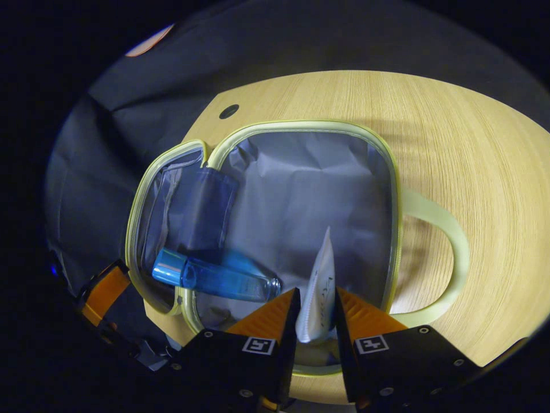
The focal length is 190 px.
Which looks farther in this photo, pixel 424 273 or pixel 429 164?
pixel 429 164

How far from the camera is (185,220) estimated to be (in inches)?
8.49

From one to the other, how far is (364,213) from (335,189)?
0.162 feet

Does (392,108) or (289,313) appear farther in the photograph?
(392,108)

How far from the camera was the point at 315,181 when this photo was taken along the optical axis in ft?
0.74

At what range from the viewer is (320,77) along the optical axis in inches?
12.39

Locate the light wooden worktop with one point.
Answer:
[487,149]

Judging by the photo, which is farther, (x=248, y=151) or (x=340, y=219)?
(x=248, y=151)

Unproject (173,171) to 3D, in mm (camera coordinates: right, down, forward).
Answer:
(-216, -81, 337)

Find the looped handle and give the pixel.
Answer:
(442, 241)

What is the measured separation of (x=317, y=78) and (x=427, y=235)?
41.5cm

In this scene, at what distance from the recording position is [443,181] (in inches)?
6.35

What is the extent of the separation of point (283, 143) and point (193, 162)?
0.608ft

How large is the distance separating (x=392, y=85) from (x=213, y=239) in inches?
17.40

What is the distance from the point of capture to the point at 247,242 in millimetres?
242

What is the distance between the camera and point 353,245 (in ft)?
0.59

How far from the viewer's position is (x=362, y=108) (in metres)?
0.25

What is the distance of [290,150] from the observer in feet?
0.76

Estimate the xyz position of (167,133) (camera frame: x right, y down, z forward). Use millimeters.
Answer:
(-417, -300, 552)

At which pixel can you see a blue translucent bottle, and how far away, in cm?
(213, 278), 17.9 cm
